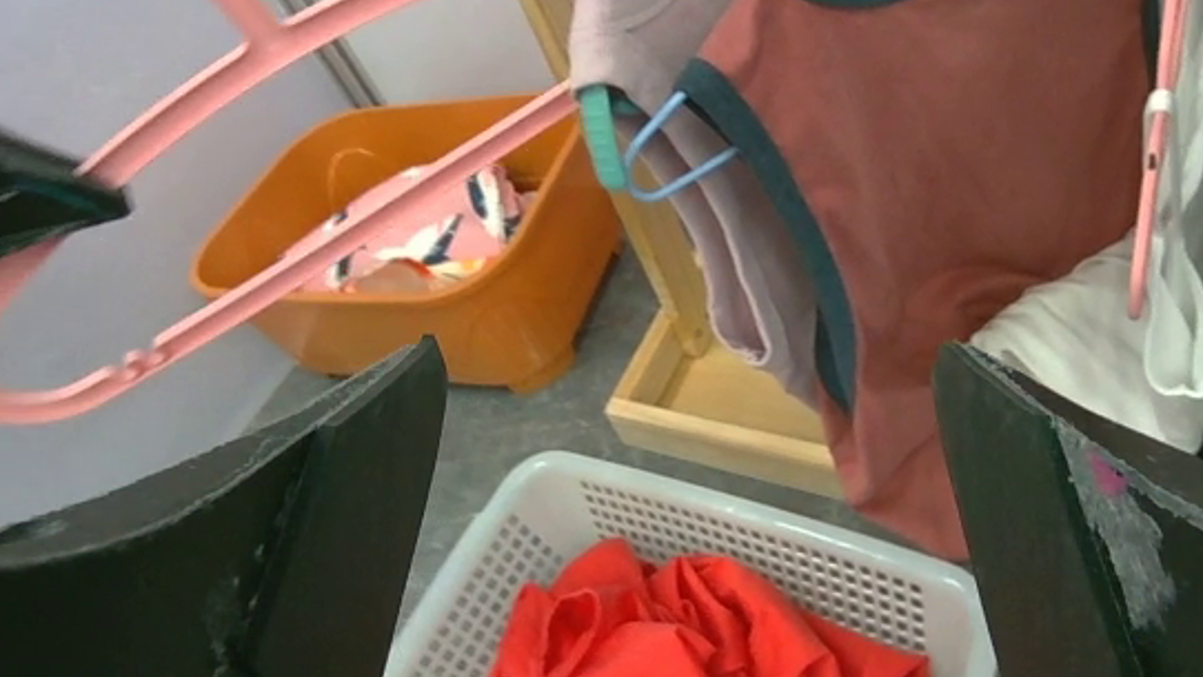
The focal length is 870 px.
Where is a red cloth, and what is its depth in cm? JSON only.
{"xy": [682, 664], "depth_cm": 48.6}
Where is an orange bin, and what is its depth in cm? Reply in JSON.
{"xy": [504, 325], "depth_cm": 74.7}
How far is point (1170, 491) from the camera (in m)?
0.083
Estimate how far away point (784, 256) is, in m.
0.451
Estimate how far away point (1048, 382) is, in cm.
54.2
